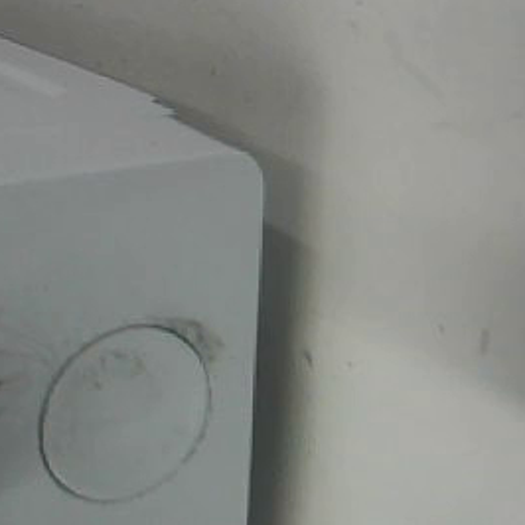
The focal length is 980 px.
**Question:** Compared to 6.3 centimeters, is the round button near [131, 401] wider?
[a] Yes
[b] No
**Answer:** b

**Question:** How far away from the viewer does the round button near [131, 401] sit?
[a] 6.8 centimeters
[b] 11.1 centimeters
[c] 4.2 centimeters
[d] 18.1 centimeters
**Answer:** d

